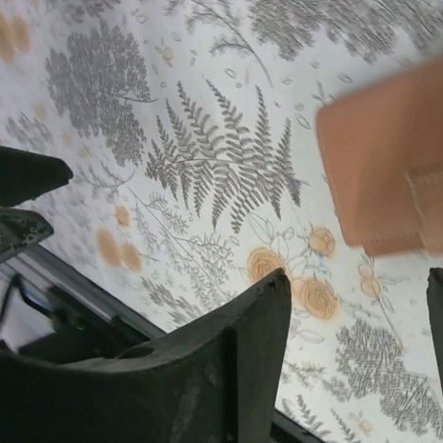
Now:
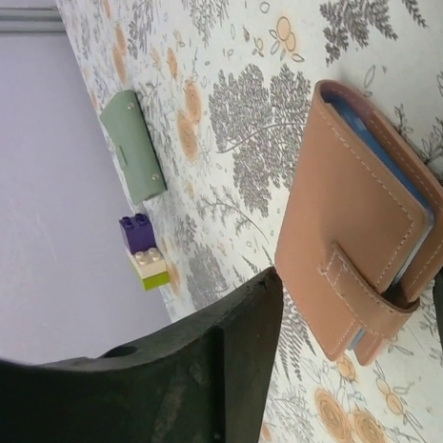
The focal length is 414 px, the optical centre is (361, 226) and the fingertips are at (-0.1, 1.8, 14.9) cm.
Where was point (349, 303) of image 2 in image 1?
[424, 213]
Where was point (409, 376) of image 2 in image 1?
[406, 273]
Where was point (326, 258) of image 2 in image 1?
[420, 170]
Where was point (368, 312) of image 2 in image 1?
[437, 229]
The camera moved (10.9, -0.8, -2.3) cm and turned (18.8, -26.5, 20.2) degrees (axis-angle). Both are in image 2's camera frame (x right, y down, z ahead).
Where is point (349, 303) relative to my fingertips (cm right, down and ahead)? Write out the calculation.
Match in image 1: (424, 213)
Lens distortion: small
Corrected for the turn = (424, 213) rotated by (-18.8, 26.5, -20.2) degrees = (673, 297)
Disparity in x = 673 − 349 = 324 px
Pixels from centre = 673 − 361 = 312 px
Depth = (focal length × move right − pixels from centre × move ahead) ÷ disparity = (414 × 10.9 − 312 × (-2.3)) ÷ 324 = (4512.6 − (-717.6)) ÷ 324 = 5230.2 ÷ 324 = 16.1 cm
Right of the camera = (x − centre x) × depth ÷ focal length = (349 − 361) × 16.1 ÷ 414 = -0.5 cm
Down from the camera = (y − centre y) × depth ÷ focal length = (303 − 226) × 16.1 ÷ 414 = 3.0 cm
Offset = (right, down, depth) − fingertips = (-0.5, 3.0, 16.1) − (-0.1, 1.8, 14.9) = (-0.4, 1.2, 1.2) cm
Between the fingers? maybe
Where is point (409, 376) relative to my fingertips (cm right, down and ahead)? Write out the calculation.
Match in image 1: (406, 273)
Lens distortion: small
Corrected for the turn = (406, 273) rotated by (-18.8, 26.5, -20.2) degrees = (690, 380)
Disparity in x = 690 − 409 = 281 px
Pixels from centre = 690 − 361 = 329 px
Depth = (focal length × move right − pixels from centre × move ahead) ÷ disparity = (414 × 10.9 − 329 × (-2.3)) ÷ 281 = (4512.6 − (-756.7)) ÷ 281 = 5269.3 ÷ 281 = 18.8 cm
Right of the camera = (x − centre x) × depth ÷ focal length = (409 − 361) × 18.8 ÷ 414 = 2.2 cm
Down from the camera = (y − centre y) × depth ÷ focal length = (376 − 226) × 18.8 ÷ 414 = 6.8 cm
Offset = (right, down, depth) − fingertips = (2.2, 6.8, 18.8) − (-0.1, 1.8, 14.9) = (2.3, 5.0, 3.9) cm
Between the fingers? no
